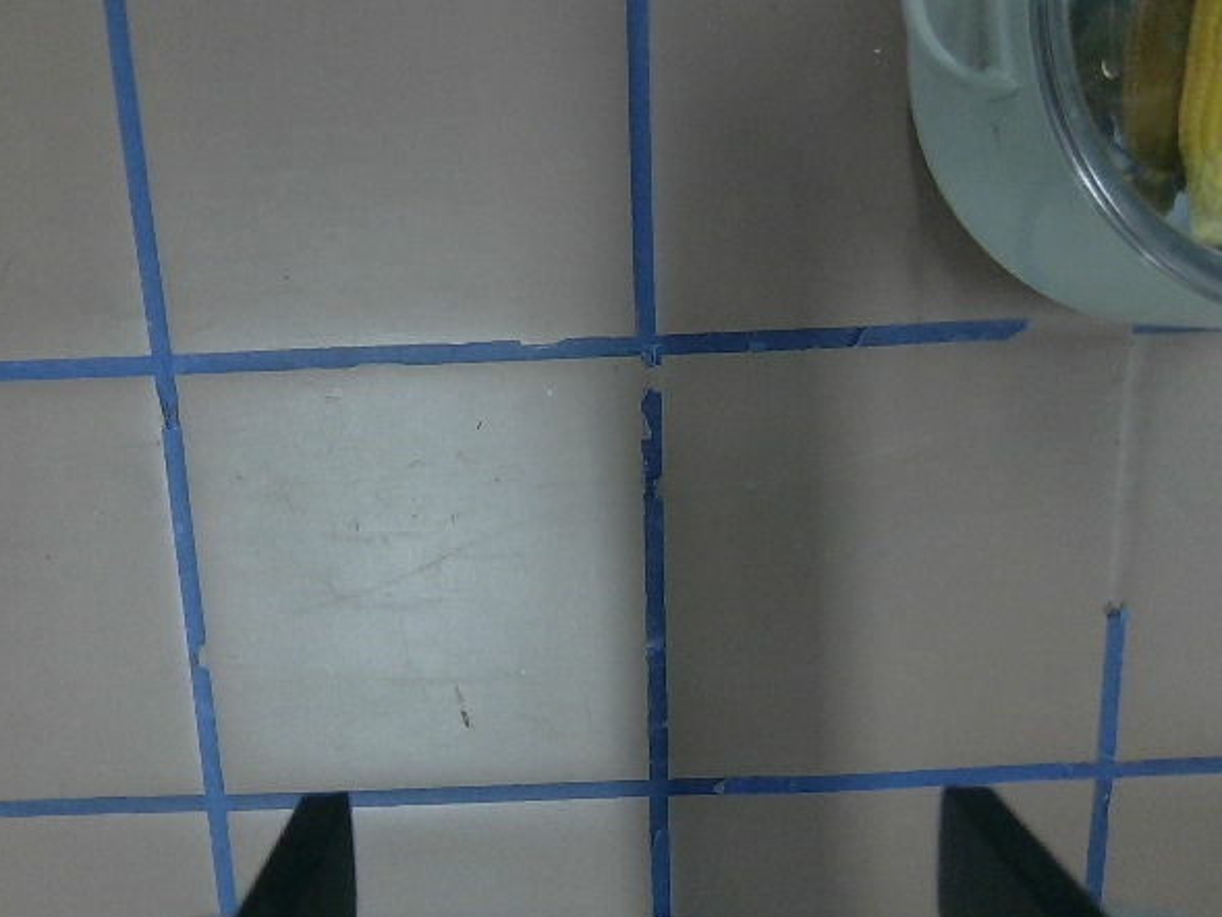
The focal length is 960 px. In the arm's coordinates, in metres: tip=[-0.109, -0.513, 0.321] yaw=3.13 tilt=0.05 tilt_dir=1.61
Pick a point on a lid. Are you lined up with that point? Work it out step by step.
Lid: at (1127, 38)
Spot straight below the gripper: (591, 479)
Gap right in the picture ≈ 0.220 m
Gap up in the picture ≈ 0.190 m
Picture right, in the arm's axes = (cos(yaw), sin(yaw)) = (cos(3.13), sin(3.13)) = (-1.000, 0.012)
Picture up, in the arm's axes = (-sin(yaw), cos(yaw)) = (-0.012, -1.000)
Move = gap right × picture right + gap up × picture up = 0.220 × (-1.000, 0.012) + 0.190 × (-0.012, -1.000) = (-0.222, -0.187) m
New position = tip + move = (-0.109, -0.513) + (-0.222, -0.187) = (-0.331, -0.700) m
Length of the move = √((-0.222)² + (-0.187)²) = 0.290 m
Lined up (within 0.02 m)? 0.290 ≥ 0.02, so no
